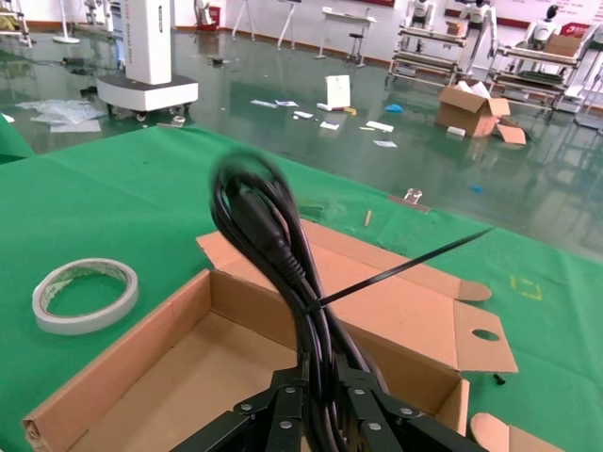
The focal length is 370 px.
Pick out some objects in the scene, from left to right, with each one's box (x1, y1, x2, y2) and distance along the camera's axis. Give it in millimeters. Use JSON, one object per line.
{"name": "open cardboard box", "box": [24, 222, 517, 452], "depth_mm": 341}
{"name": "white tape roll", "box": [32, 258, 139, 335], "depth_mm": 365}
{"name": "white folding table", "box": [316, 7, 377, 67], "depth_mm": 6093}
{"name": "metal cart", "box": [385, 25, 466, 86], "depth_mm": 5599}
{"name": "open cardboard box", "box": [436, 87, 511, 137], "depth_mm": 3659}
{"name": "humanoid robot", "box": [460, 0, 497, 73], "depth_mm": 5424}
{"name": "metal cart", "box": [488, 45, 580, 114], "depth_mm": 5351}
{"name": "humanoid robot", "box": [511, 6, 562, 72], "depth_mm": 5336}

